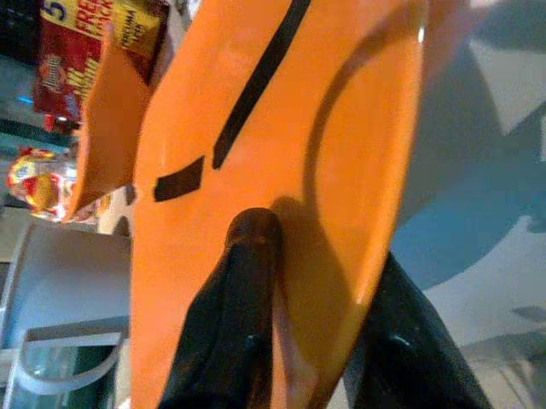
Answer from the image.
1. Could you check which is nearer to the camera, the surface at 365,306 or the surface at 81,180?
The surface at 365,306
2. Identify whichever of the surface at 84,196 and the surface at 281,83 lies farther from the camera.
The surface at 84,196
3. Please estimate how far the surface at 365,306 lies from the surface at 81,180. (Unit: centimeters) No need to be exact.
27 centimeters
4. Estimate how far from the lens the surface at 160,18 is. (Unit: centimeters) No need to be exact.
36 centimeters
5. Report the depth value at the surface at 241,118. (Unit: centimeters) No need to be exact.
14 centimeters
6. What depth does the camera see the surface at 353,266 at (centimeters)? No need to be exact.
6 centimeters
